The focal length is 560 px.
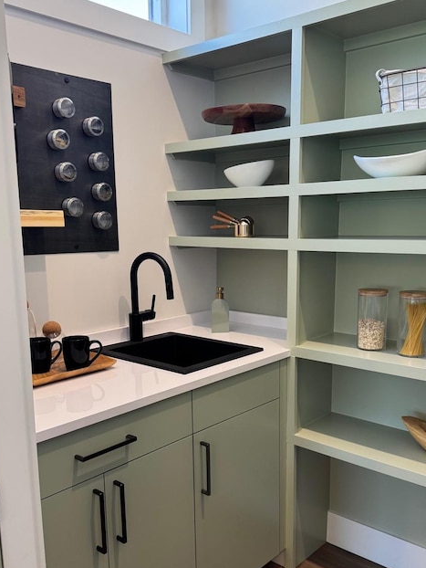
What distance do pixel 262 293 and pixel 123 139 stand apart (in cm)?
90

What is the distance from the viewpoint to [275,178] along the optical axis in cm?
247

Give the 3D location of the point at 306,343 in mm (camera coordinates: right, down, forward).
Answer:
(369, 235, 2171)

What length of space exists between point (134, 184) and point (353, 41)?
1015 mm

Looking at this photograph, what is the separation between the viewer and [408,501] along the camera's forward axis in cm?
220

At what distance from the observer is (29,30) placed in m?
1.98

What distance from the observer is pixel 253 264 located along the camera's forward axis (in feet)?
8.52

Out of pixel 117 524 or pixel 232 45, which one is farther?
pixel 232 45

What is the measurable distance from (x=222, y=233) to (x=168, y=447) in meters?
1.24

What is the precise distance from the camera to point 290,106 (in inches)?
89.2

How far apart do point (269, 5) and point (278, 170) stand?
2.25 feet

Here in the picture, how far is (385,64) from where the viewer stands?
2.13 metres

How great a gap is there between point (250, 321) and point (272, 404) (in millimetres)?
587

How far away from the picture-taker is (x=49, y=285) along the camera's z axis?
2065mm

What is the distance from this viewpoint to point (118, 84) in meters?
2.27

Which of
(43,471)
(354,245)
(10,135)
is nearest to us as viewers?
(10,135)

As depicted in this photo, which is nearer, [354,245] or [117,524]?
[117,524]

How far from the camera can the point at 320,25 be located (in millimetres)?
2034

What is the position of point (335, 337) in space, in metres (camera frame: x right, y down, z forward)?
(0.50, 0.22, 2.28)

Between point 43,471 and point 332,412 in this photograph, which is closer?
point 43,471

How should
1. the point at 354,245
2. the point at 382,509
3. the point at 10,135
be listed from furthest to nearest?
the point at 382,509
the point at 354,245
the point at 10,135

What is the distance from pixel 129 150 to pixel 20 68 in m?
0.51

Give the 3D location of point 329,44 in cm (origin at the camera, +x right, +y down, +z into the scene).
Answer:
(44, -89, 215)
